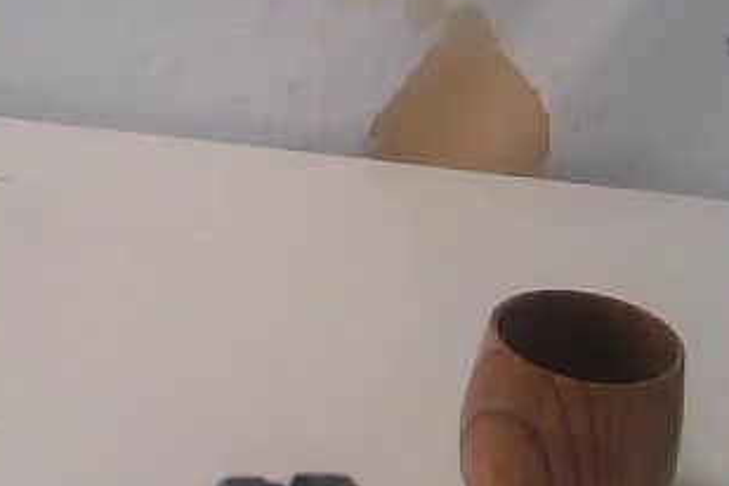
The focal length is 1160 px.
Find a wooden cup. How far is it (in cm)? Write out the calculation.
Location: (576, 388)
Edges: (462, 415), (681, 433)
Span in the image = √((681 − 462)² + (433 − 415)²) = 220 px
Real span ≈ 5.9 cm
Depth = focal length × real span ÷ span in the image = 1160 × 5.9 ÷ 220 = 31.1 cm
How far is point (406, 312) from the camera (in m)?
0.472
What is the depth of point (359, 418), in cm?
40.0
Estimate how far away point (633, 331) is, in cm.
34.6
